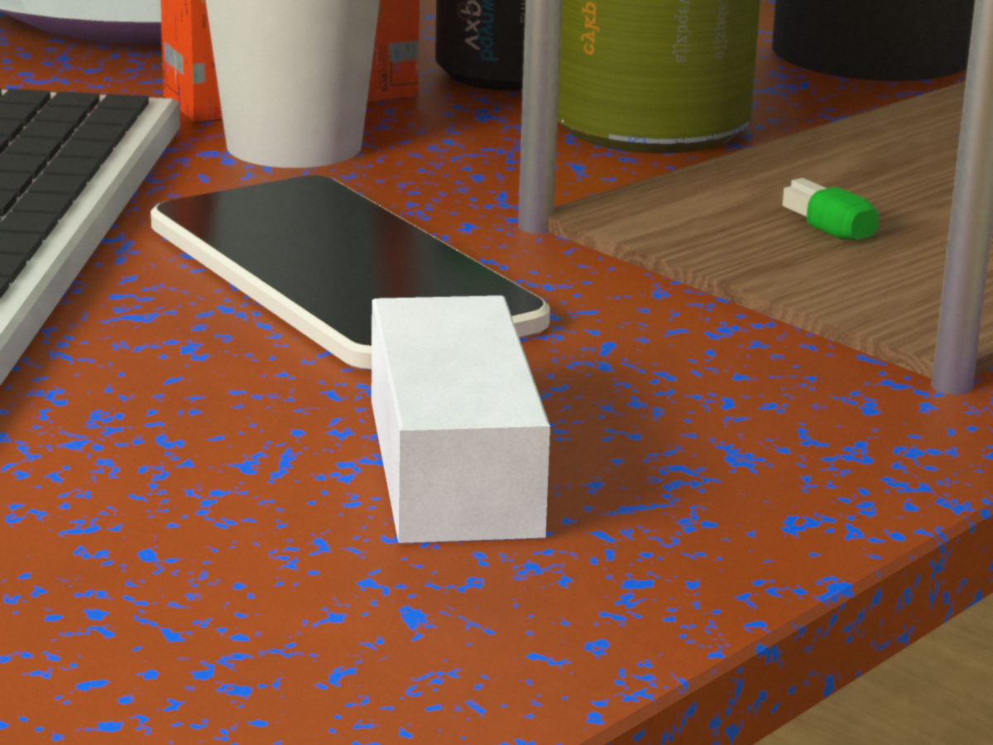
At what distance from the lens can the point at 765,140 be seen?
0.897 meters

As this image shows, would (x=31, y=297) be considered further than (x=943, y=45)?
No

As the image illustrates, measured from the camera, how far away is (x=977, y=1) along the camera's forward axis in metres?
0.635

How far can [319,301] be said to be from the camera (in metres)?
0.710

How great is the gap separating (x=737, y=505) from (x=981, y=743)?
138.8 centimetres

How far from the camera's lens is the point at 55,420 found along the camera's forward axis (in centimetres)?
64.5

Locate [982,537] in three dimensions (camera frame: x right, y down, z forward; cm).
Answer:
(13.0, 4.4, 61.3)

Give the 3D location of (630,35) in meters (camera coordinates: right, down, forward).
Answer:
(0.050, -0.126, 0.855)

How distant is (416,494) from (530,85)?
236 millimetres

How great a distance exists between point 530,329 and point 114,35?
0.351m

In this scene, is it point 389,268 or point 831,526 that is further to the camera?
point 389,268

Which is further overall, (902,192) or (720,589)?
(902,192)

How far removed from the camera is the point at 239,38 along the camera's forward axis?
830 mm

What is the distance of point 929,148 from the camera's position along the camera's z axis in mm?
875

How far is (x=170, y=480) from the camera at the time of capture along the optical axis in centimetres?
61.3

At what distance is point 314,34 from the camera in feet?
2.709

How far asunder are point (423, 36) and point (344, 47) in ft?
0.622
